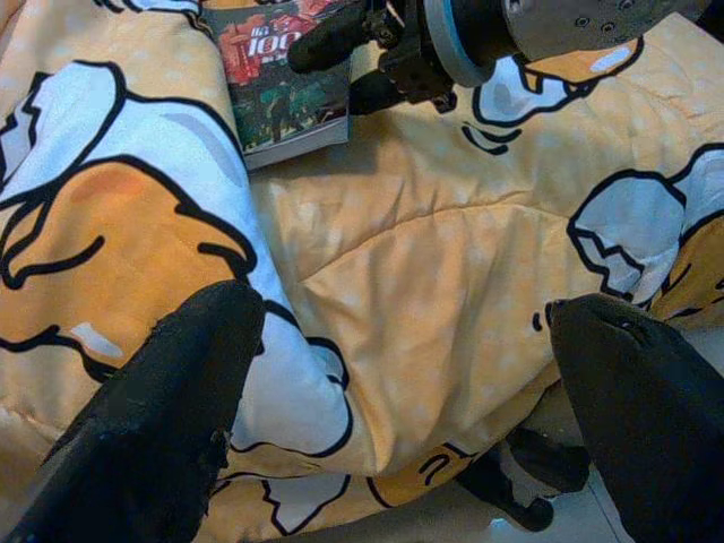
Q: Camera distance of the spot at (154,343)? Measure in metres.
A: Its depth is about 0.073m.
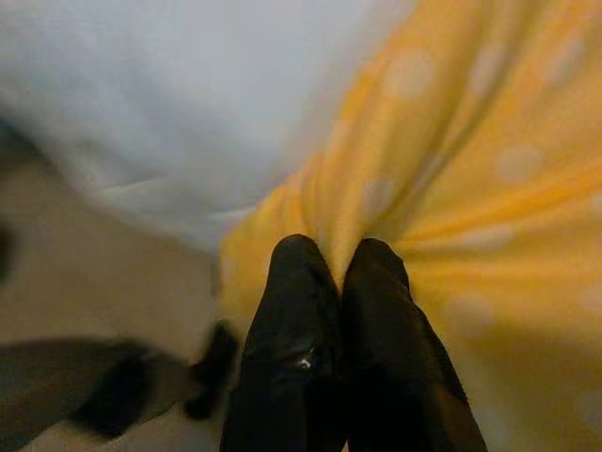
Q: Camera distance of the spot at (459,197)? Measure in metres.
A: Its depth is about 0.093m.
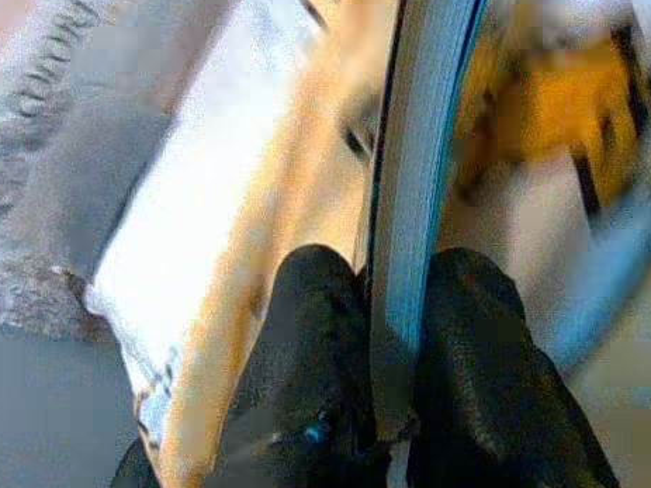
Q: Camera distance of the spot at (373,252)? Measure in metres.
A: Its depth is about 0.073m.
